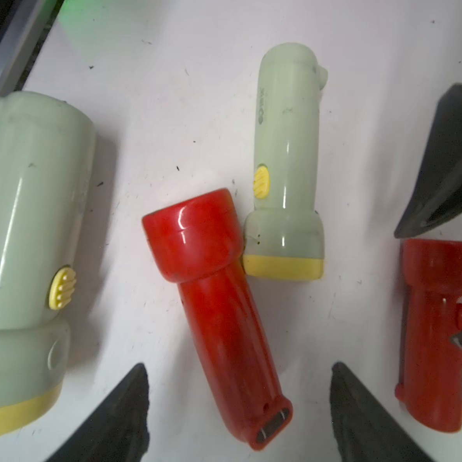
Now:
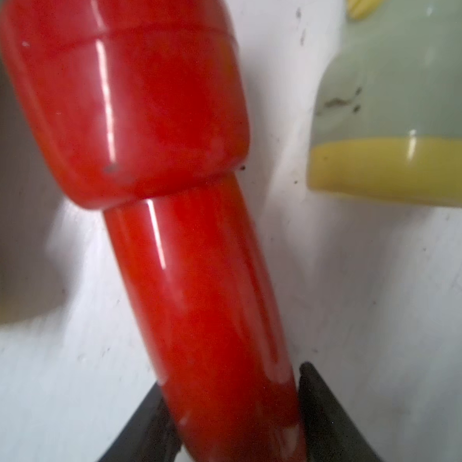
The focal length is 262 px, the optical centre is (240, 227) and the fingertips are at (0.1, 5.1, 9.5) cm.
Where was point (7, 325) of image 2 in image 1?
[69, 368]
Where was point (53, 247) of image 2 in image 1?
[93, 317]
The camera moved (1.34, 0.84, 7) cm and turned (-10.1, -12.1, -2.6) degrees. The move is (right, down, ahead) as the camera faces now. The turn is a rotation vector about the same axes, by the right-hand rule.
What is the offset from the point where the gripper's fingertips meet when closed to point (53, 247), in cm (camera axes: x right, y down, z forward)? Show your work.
In image 1: (93, 317)
Lens distortion: small
Without the rotation = (93, 317) rotated by (10.1, 12.1, 2.6) degrees = (161, 258)
Parallax in x = 161 - 53 = 108 px
Pixels from centre = 161 - 240 = -79 px
Depth = (focal length * move right - pixels from centre * move ahead) / parallax = (262 * 1.34 - (-79) * 7) / 108 = (351.08 - (-553)) / 108 = 904.08 / 108 = 8.4 cm
Right of the camera = (x - centre x) * depth / focal length = (53 - 240) * 8.4 / 262 = -6.0 cm
Down from the camera = (y - centre y) * depth / focal length = (247 - 227) * 8.4 / 262 = 0.6 cm
From the fingertips = (right, down, depth) - fingertips = (-6.0, 0.6, 8.4) - (0.1, 5.1, 9.5) = (-6.1, -4.5, -1.1) cm
Between the fingers? no
